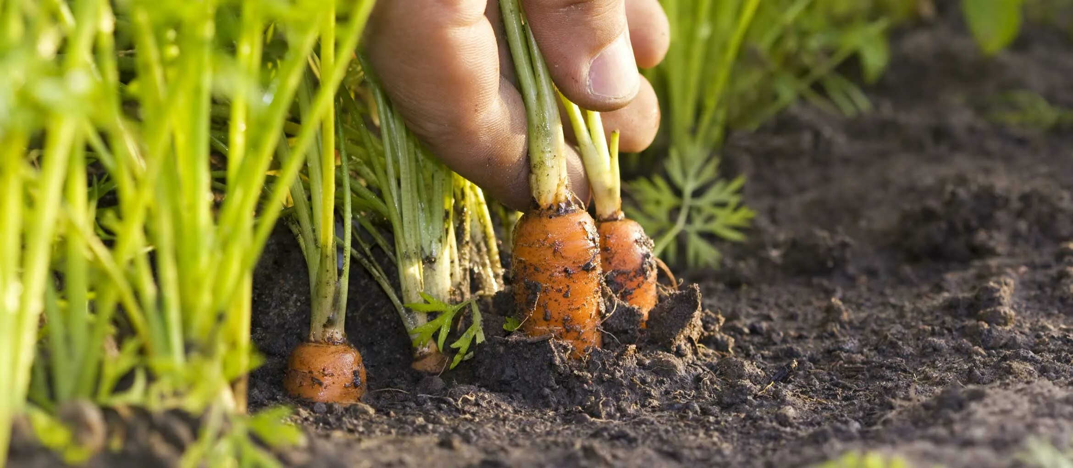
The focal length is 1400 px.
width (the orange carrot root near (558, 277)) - 2.6 centimetres
